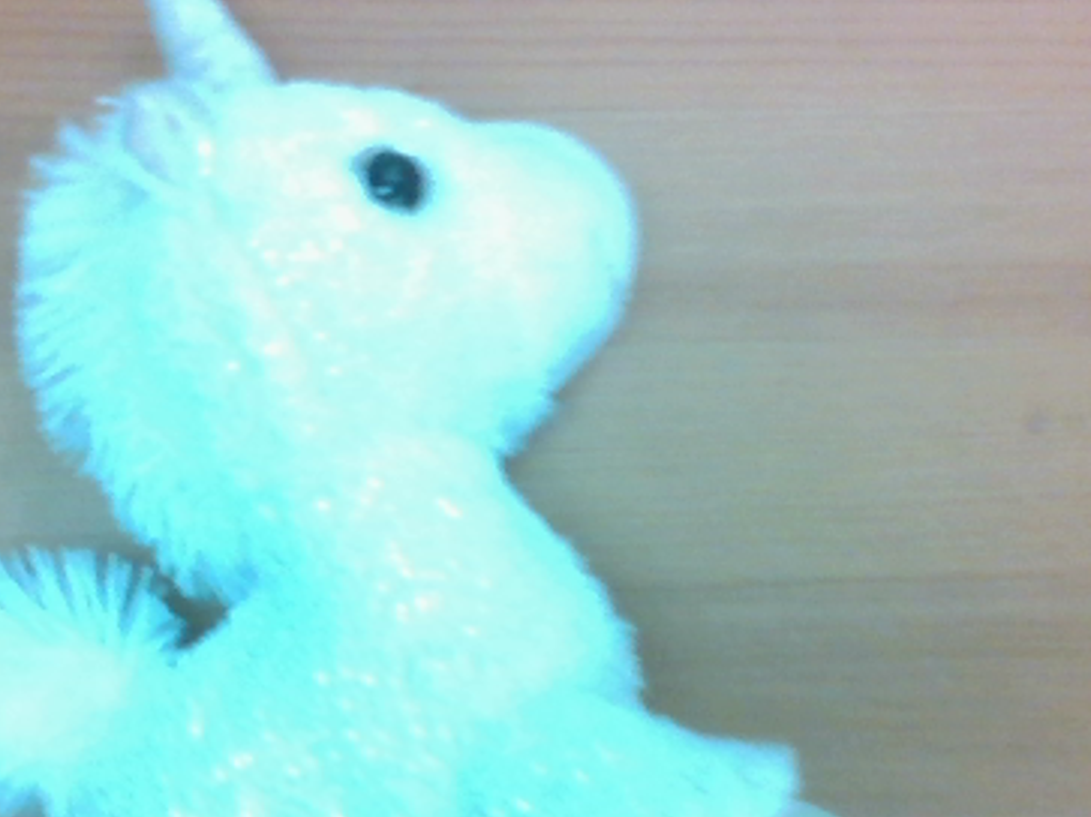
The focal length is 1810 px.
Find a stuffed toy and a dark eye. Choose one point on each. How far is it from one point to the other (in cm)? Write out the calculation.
Stuffed toy: pixel (311, 298), depth ≈ 27.5 cm
Dark eye: pixel (389, 175), depth ≈ 28.0 cm
Offset in the image plane ≈ 2.3 cm
Depth offset = 28.0 - 27.5 = 0.5 cm
Total distance = √(offset in the image plane² + depth offset²) = √(2.3² + 0.5²) = 2.4 cm
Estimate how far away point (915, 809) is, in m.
0.33
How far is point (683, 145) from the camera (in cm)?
33.1
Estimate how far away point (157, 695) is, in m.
0.28
